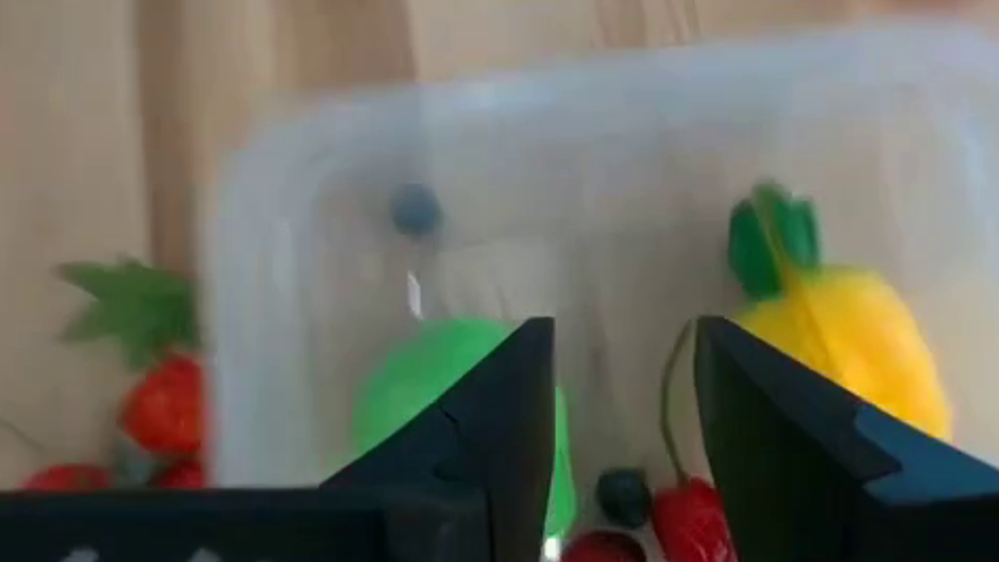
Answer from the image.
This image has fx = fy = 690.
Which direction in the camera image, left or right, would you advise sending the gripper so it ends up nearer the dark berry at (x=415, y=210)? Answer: Left.
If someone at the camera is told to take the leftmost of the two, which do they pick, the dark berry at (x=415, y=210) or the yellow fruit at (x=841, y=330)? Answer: The dark berry.
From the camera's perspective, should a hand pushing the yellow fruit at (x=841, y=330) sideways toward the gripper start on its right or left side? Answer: Right.
